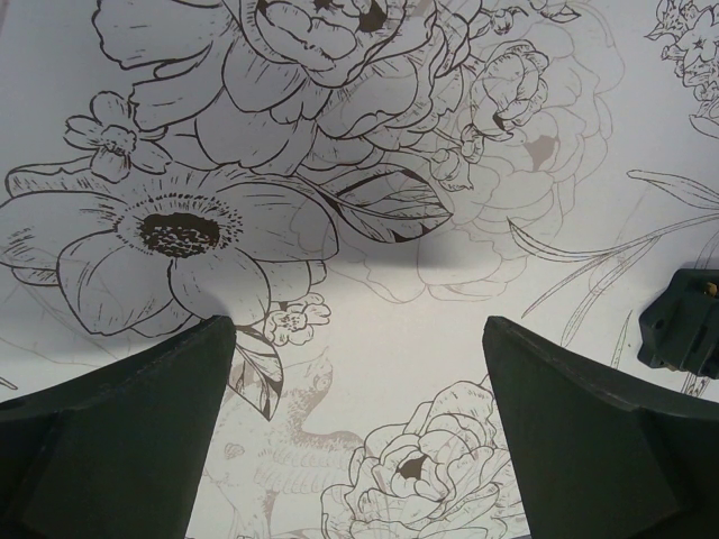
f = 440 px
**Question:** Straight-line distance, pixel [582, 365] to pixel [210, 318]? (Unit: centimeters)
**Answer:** 10.8 centimeters

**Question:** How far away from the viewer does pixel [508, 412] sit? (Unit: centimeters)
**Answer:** 12.5 centimeters

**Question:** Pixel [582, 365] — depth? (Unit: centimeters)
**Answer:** 9.6 centimeters

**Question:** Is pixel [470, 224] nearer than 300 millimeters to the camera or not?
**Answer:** yes

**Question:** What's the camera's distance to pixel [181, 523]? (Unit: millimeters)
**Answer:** 111 millimeters

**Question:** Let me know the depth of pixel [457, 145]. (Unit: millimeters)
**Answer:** 151 millimeters

